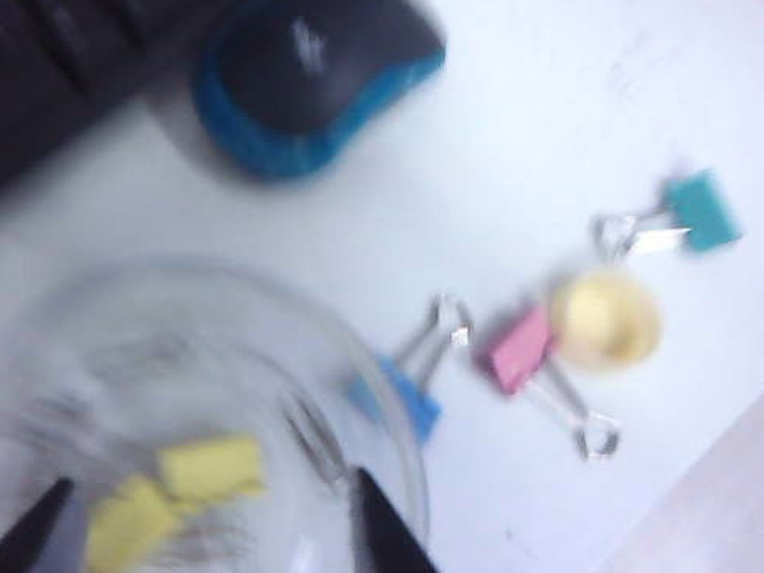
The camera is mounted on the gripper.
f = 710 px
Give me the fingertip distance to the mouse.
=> around 14.7 cm
